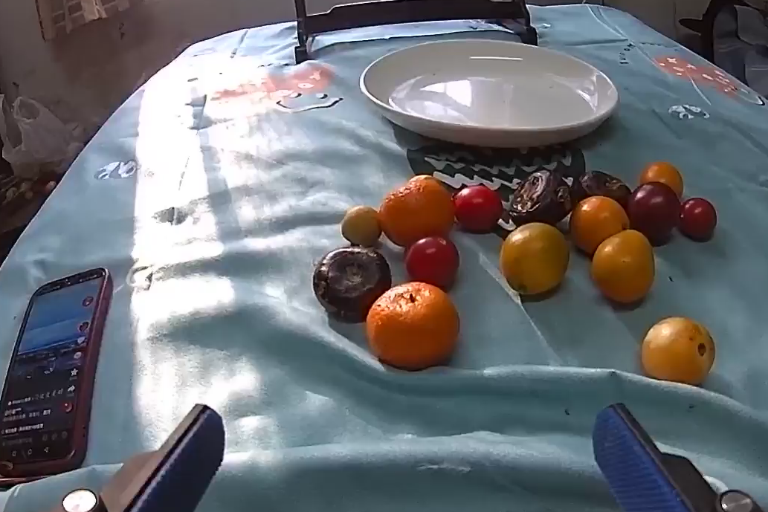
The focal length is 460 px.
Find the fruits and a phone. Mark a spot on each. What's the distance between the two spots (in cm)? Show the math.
Fruits: at (525, 244), depth ≈ 24.1 cm
Phone: at (52, 369), depth ≈ 21.9 cm
Offset across the image ≈ 29.6 cm
Depth offset = 24.1 - 21.9 = 2.2 cm
Straight-line distance = √(offset across the image² + depth offset²) = √(29.6² + 2.2²) = 29.7 cm
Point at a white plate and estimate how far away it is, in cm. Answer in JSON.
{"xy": [488, 91], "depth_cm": 45.4}
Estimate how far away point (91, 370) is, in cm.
22.5
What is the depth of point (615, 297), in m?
0.237
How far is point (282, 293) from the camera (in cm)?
26.7
